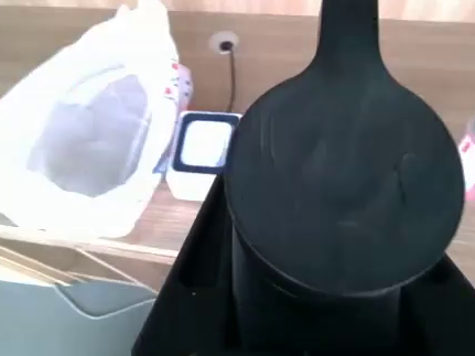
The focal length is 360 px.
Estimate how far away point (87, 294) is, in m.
1.136
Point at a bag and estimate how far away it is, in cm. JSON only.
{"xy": [69, 146], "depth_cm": 55.6}
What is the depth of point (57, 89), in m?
0.530
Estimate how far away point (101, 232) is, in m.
0.464
